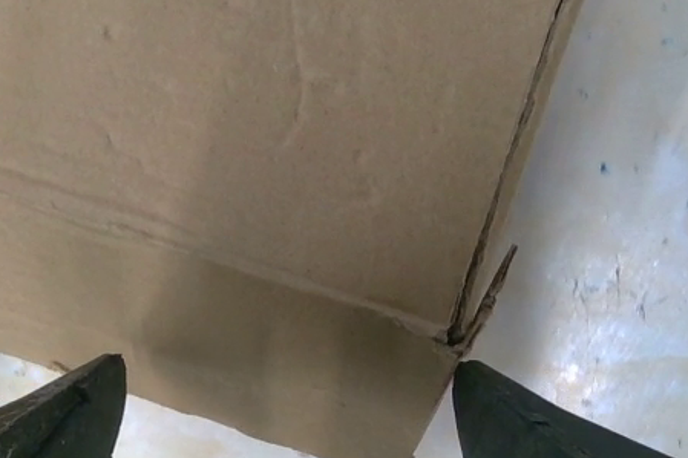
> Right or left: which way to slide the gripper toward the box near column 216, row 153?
left
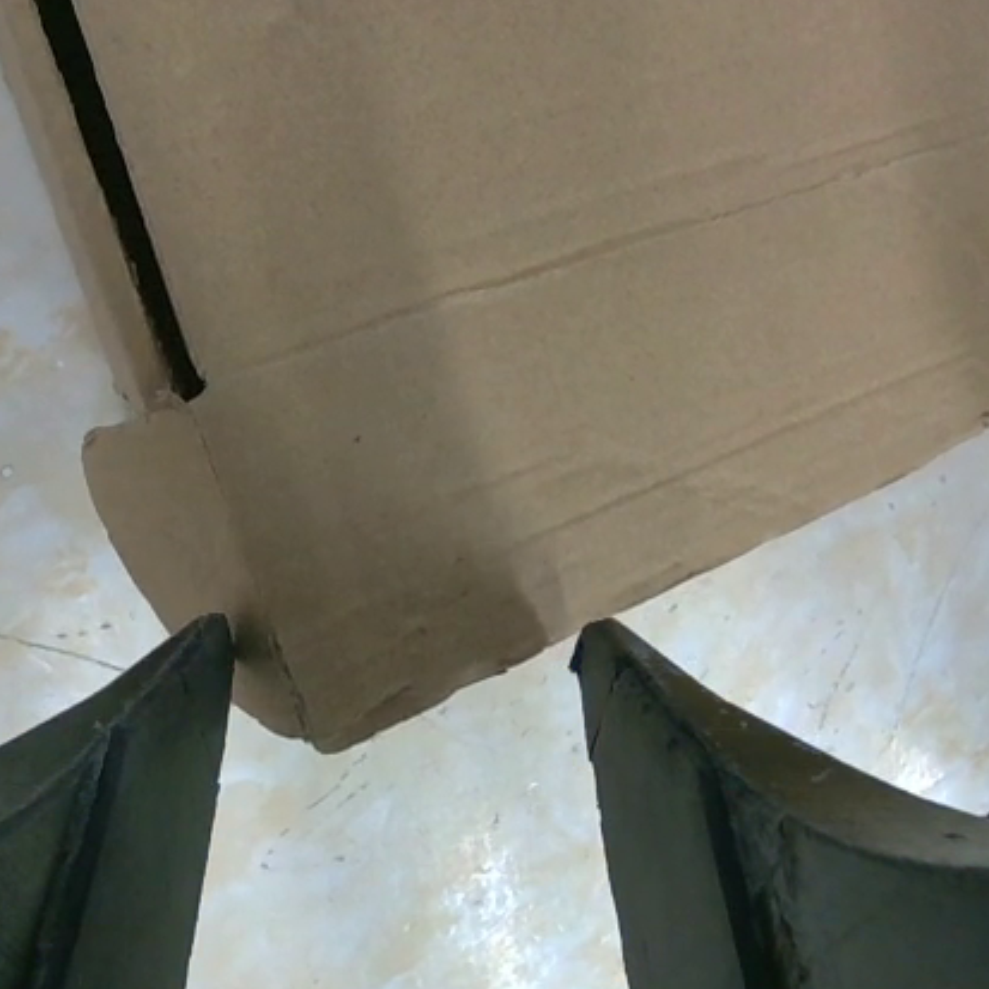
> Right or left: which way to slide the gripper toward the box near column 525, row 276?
right
